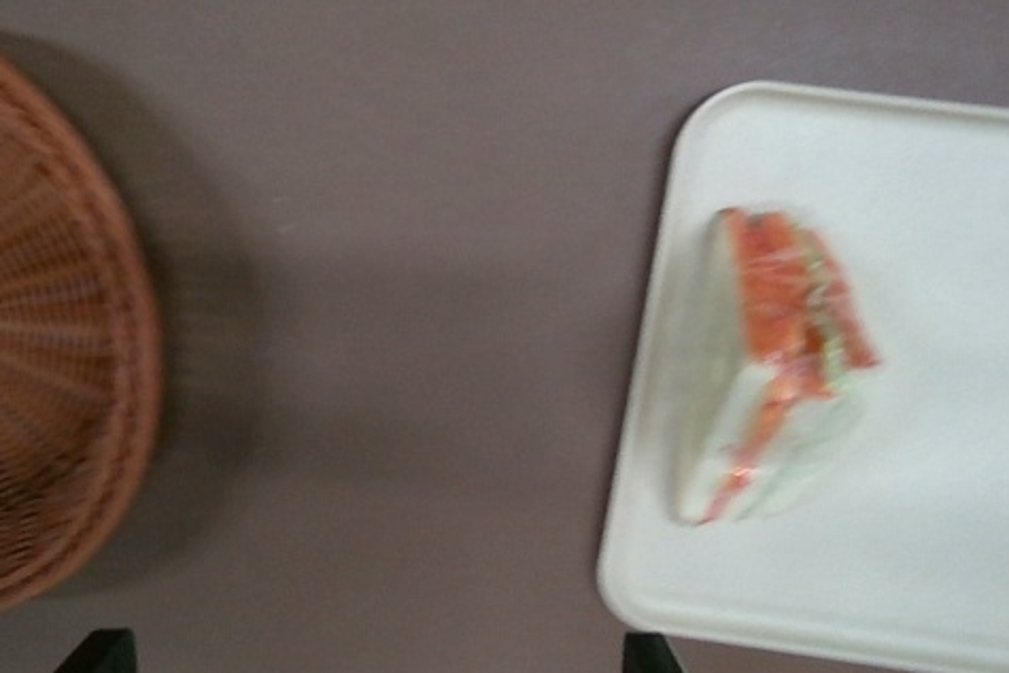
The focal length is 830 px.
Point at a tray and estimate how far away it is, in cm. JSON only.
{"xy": [976, 495], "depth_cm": 39.4}
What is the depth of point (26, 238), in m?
0.394
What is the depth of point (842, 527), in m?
0.403
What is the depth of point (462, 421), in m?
0.412
